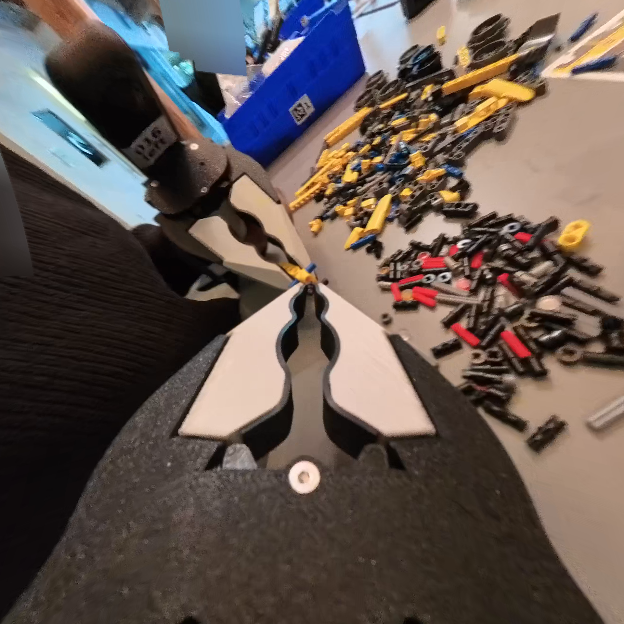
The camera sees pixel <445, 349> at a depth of 141 mm.
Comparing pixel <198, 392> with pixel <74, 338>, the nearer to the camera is pixel <198, 392>.
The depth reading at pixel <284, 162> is 486 mm.
